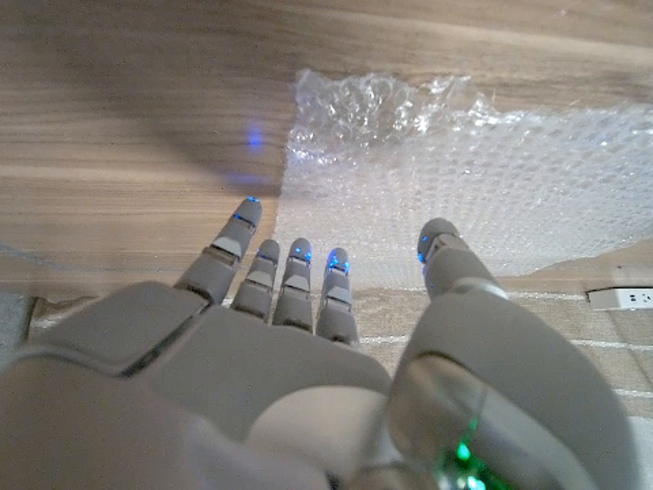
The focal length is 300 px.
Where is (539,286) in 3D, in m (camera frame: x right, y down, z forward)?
(0.504, 0.092, 0.721)

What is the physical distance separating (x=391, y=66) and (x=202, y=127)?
0.298 feet

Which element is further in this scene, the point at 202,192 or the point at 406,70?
the point at 202,192

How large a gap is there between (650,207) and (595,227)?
51 millimetres

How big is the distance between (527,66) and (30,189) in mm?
287

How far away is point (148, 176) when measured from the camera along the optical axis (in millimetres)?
188

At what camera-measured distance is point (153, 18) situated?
0.324ft

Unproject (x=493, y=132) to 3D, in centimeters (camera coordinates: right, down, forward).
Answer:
(8.6, -5.3, 16.0)

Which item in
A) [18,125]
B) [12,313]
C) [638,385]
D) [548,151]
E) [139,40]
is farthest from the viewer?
[638,385]

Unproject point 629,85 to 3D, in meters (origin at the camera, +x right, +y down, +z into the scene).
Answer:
(0.130, -0.063, 0.134)

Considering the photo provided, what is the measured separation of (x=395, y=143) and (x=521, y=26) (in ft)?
0.22

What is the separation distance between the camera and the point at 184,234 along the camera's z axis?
0.954 ft

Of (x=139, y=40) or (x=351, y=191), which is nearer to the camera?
(x=139, y=40)

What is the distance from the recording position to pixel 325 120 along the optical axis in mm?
146

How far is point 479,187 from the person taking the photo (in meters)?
0.22

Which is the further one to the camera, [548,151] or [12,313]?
[12,313]

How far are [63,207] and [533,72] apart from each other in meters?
0.30

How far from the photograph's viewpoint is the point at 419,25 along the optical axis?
10.5 centimetres

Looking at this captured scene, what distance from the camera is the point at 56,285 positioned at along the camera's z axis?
517mm

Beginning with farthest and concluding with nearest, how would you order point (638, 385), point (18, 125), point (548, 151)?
point (638, 385) > point (548, 151) > point (18, 125)

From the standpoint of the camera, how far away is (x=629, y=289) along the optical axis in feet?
2.35

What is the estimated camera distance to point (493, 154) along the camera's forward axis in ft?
0.59

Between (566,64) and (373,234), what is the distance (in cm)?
20.0
